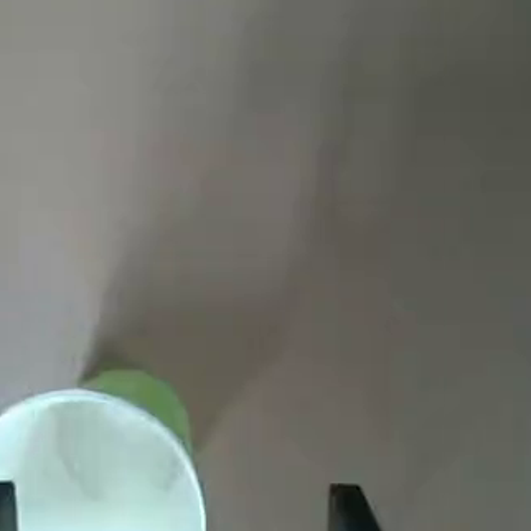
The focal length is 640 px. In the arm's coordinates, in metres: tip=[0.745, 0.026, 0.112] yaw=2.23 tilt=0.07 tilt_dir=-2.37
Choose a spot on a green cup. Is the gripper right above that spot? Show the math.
Green cup: pixel (84, 518)
Spot straight below the gripper: (180, 474)
Offset right in the picture ≈ -0.037 m
Offset up in the picture ≈ -0.032 m
Picture right, in the arm's axes = (cos(yaw), sin(yaw)) = (cos(2.23), sin(2.23)) = (-0.612, 0.790)
Picture up, in the arm's axes = (-sin(yaw), cos(yaw)) = (-0.790, -0.612)
Move = offset right × picture right + offset up × picture up = -0.037 × (-0.612, 0.790) + (-0.032) × (-0.790, -0.612) = (0.048, -0.010) m
Goal = tip + move = (0.745, 0.026) + (0.048, -0.010) = (0.793, 0.016) m
Length of the move = √(0.048² + (-0.010)²) = 0.049 m
Lined up (within 0.02 m)? 0.049 ≥ 0.02, so no
